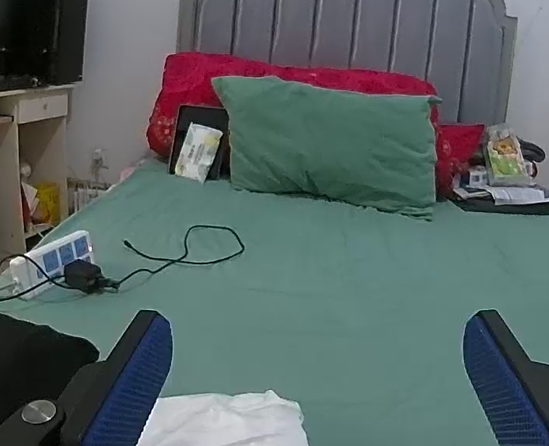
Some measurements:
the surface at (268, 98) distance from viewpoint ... 1.372 m
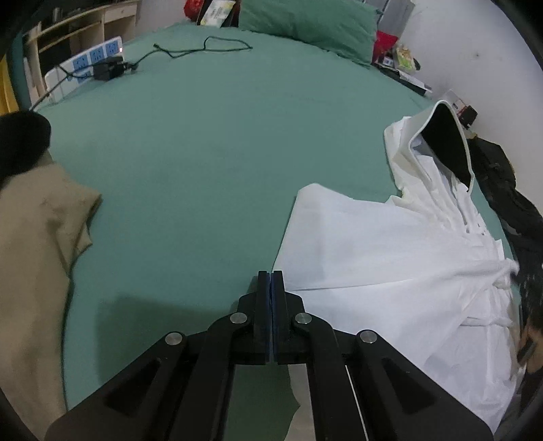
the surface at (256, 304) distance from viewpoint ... 0.087 m
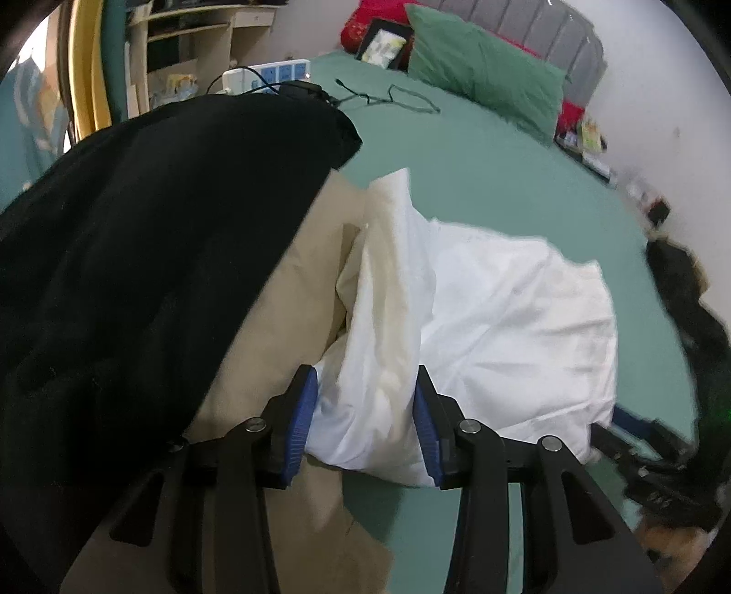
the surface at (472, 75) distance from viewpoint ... 0.699 m
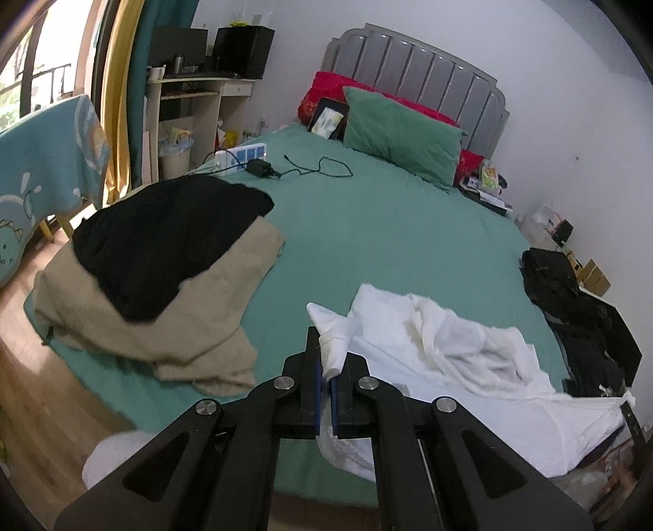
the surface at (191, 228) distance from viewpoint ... 0.305 m
